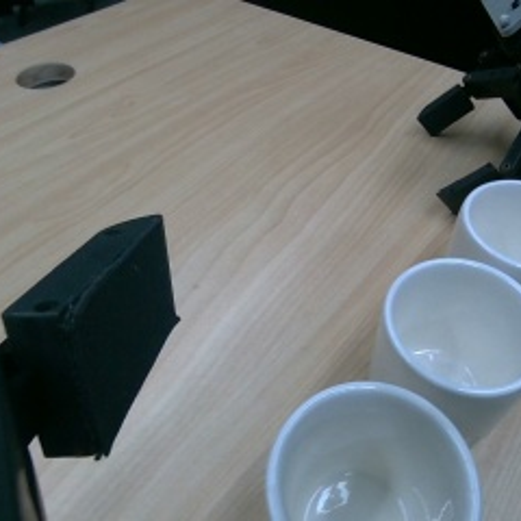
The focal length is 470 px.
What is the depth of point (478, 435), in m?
0.183
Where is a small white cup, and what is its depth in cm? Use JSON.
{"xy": [372, 461], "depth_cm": 18.3}
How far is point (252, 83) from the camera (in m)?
0.429
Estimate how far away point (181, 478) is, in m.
0.202
